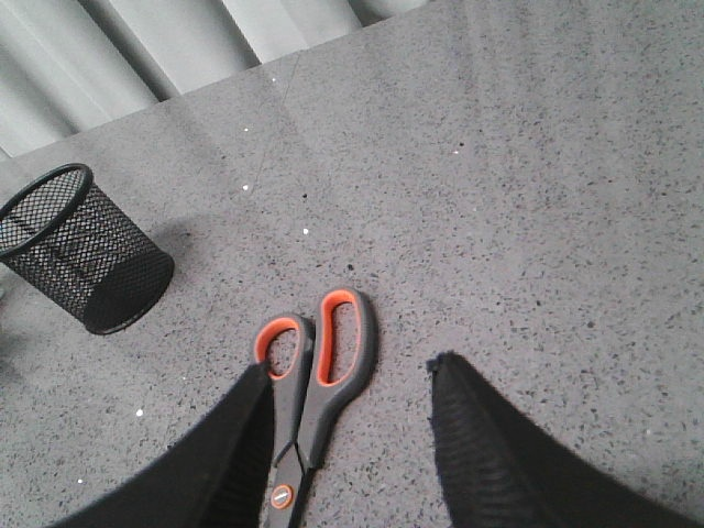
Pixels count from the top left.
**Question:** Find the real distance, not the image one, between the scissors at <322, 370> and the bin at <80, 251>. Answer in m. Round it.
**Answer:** 0.19 m

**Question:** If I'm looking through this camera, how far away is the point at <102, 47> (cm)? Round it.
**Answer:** 64 cm

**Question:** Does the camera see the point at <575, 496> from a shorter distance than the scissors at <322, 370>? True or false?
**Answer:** true

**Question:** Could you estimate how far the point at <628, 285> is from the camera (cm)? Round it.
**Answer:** 25 cm

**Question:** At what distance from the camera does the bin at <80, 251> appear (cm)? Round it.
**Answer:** 36 cm

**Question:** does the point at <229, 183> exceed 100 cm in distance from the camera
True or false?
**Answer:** false

